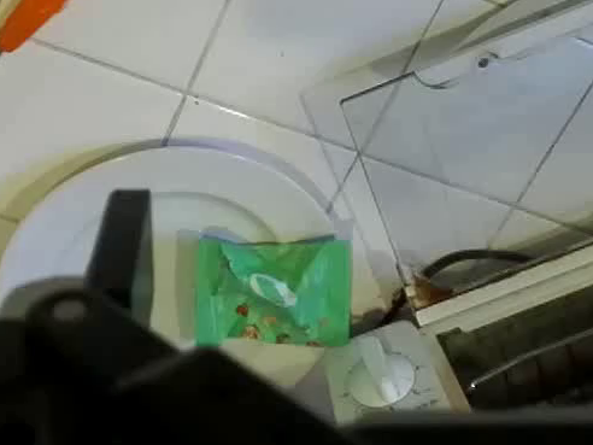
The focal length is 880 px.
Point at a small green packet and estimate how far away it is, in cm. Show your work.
Pixel: (274, 287)
Edge pixels: (197, 290), (350, 293)
Apparent span = sqrt((350 - 197)^2 + (293 - 290)^2) = 153 px
Physical span: about 9.4 cm
Distance from the camera = focal length * physical span / apparent span = 880 * 9.4 / 153 = 54.1 cm
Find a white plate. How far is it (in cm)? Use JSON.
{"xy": [225, 197], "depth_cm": 51.1}
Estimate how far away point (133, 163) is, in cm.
49.4
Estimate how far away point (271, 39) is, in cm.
48.7
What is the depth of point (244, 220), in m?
0.521
